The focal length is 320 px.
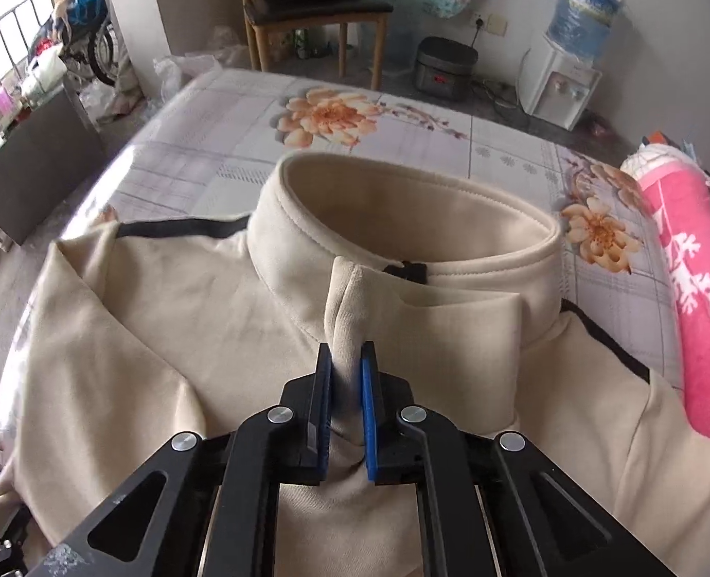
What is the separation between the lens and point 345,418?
0.368 ft

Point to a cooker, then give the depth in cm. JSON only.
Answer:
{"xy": [446, 70], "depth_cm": 89.3}

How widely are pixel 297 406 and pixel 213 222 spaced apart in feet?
0.509

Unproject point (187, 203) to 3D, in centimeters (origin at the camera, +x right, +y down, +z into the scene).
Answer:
(-13.0, -6.5, 21.4)

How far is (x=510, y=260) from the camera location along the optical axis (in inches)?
5.46

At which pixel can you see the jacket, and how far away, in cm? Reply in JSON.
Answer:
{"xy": [147, 330], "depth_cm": 17.1}

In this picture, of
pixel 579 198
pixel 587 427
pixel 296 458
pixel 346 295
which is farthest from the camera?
pixel 579 198

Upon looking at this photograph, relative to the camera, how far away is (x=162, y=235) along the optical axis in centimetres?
19.0

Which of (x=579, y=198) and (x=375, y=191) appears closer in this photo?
(x=375, y=191)

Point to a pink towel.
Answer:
(698, 299)

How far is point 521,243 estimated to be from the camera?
0.157 metres

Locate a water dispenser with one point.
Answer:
[564, 72]

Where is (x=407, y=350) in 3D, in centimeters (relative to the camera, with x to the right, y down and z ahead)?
(2.2, 2.6, 13.1)

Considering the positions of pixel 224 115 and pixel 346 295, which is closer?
pixel 346 295

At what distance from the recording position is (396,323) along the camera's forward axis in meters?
0.131

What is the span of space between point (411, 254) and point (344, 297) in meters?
0.073

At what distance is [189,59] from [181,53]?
0.095 metres

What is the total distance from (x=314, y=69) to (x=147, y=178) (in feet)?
3.996

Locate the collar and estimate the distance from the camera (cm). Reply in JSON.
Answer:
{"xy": [410, 216], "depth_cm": 17.0}

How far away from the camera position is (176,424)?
5.61 inches

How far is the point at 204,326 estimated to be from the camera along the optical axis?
0.176 meters

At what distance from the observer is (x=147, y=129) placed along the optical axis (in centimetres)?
25.4
